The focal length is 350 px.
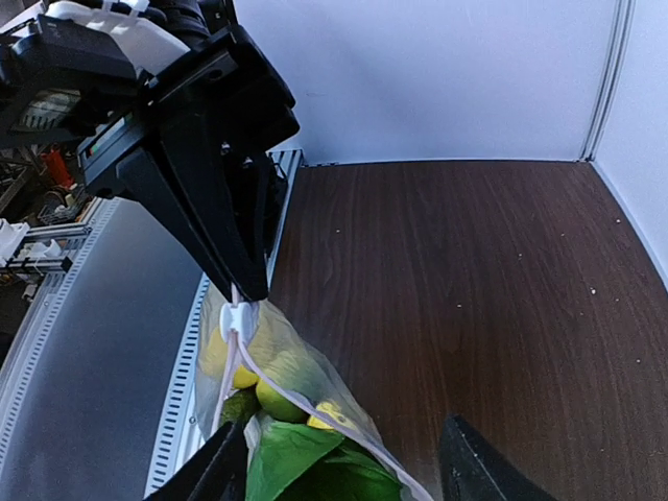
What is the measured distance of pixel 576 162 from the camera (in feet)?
2.267

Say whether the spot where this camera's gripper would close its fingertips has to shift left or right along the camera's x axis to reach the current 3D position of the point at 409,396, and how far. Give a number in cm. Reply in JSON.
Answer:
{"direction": "right", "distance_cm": 8.7}

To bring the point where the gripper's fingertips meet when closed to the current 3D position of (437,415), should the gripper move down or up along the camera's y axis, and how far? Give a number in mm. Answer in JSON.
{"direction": "down", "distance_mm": 150}

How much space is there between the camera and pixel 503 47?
574mm

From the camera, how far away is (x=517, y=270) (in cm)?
51.6

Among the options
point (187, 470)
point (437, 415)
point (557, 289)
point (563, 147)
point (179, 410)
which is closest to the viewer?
point (187, 470)

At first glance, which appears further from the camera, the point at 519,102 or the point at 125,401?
the point at 519,102

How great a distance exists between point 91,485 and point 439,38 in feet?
3.119

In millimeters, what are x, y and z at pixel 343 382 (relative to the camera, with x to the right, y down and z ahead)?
(6, 172, 435)

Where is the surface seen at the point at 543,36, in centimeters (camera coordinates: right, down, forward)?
(41.0, -42.7, 54.1)

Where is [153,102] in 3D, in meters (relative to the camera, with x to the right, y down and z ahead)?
(-0.077, -0.060, 0.125)

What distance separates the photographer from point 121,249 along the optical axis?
2.140ft

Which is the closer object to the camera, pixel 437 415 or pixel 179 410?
pixel 437 415

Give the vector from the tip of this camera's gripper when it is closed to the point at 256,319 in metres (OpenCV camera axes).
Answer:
(-0.035, -0.026, 0.046)

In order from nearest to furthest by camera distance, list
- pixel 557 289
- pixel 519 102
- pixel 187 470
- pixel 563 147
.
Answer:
1. pixel 187 470
2. pixel 557 289
3. pixel 519 102
4. pixel 563 147

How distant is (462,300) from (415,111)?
1.369ft

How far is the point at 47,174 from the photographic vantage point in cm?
240.6

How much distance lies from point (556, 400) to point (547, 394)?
0.017m

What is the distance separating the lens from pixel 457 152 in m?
0.767

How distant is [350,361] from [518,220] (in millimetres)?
393

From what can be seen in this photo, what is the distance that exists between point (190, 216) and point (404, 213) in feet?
1.747

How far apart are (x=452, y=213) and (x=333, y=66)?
1.201ft

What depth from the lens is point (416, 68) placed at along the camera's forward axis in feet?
2.059

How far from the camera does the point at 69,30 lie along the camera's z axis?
61mm

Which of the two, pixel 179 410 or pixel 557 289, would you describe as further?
pixel 557 289

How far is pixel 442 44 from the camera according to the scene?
58.7 centimetres

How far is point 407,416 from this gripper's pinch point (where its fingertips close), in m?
0.348
